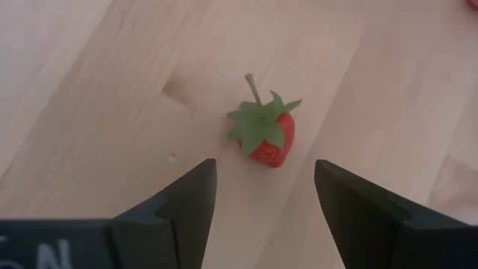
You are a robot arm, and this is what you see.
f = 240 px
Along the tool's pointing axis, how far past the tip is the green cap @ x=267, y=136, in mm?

12 mm.

